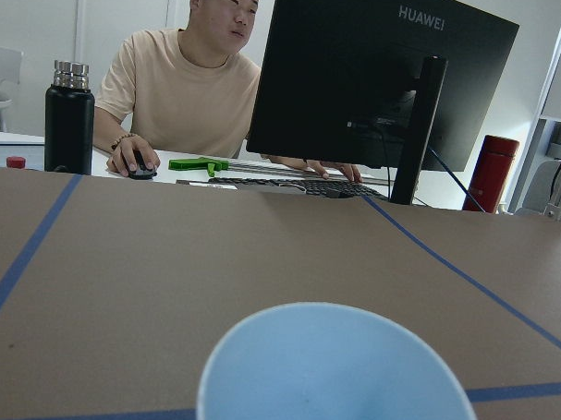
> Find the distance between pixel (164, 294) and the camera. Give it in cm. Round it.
about 30 cm
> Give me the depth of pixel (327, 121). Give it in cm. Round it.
about 73 cm
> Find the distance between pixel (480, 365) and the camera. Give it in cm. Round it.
about 29 cm
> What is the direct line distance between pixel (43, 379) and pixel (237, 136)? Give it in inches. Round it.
about 46 in
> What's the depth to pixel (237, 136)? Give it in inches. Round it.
about 52 in
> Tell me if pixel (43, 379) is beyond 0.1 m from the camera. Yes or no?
yes
